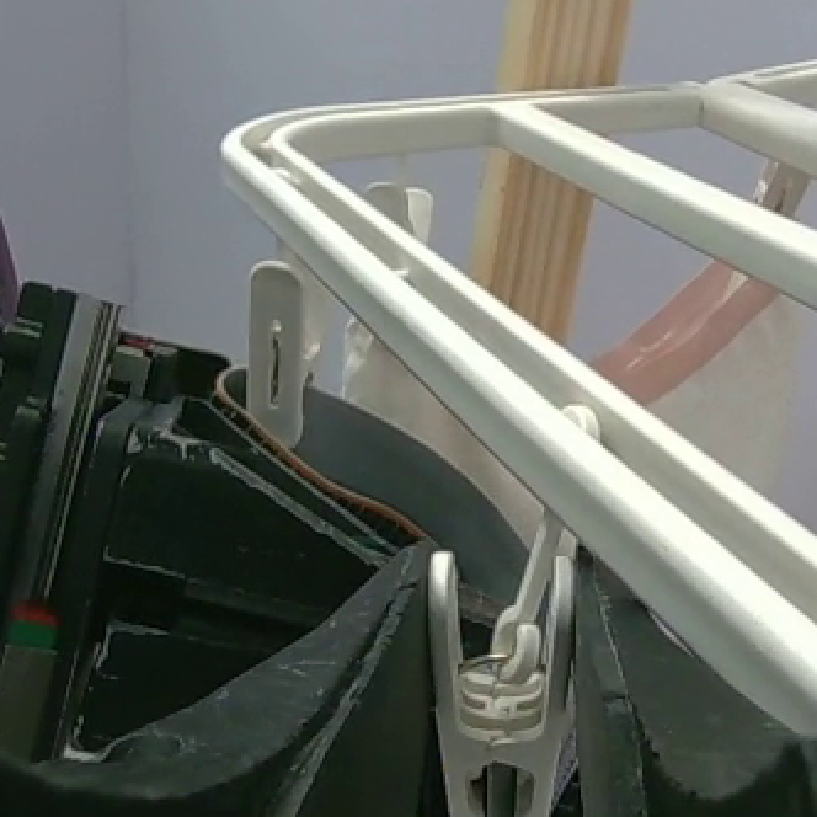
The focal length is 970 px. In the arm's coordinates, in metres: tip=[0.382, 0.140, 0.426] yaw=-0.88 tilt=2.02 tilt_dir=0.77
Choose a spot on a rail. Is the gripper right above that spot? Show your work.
Rail: pixel (714, 535)
Going straight down, the gripper lands at: (502, 572)
Error right in the picture ≈ 0.026 m
Error up in the picture ≈ -0.019 m, after correcting for the viewing angle (in raw pixels, the point is above the landing spot)
Picture right, in the arm's axes = (cos(yaw), sin(yaw)) = (cos(-0.88), sin(-0.88)) = (0.637, -0.771)
Picture up, in the arm's axes = (-sin(yaw), cos(yaw)) = (0.771, 0.637)
Move = error right × picture right + error up × picture up = 0.026 × (0.637, -0.771) + (-0.019) × (0.771, 0.637) = (0.002, -0.032) m
Goal = tip + move = (0.382, 0.140) + (0.002, -0.032) = (0.384, 0.108) m
Length of the move = √(0.002² + (-0.032)²) = 0.032 m
Lined up (within 0.02 m)? 0.032 ≥ 0.02, so no
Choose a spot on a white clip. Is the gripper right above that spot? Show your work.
White clip: pixel (510, 707)
Going straight down, the gripper lands at: (502, 572)
Error right in the picture ≈ 0.004 m
Error up in the picture ≈ -0.011 m
Picture right, in the arm's axes = (cos(yaw), sin(yaw)) = (cos(-0.88), sin(-0.88)) = (0.637, -0.771)
Picture up, in the arm's axes = (-sin(yaw), cos(yaw)) = (0.771, 0.637)
Move = error right × picture right + error up × picture up = 0.004 × (0.637, -0.771) + (-0.011) × (0.771, 0.637) = (-0.006, -0.010) m
Goal = tip + move = (0.382, 0.140) + (-0.006, -0.010) = (0.376, 0.130) m
Length of the move = √((-0.006)² + (-0.010)²) = 0.012 m
Lined up (within 0.02 m)? 0.012 < 0.02, so yes
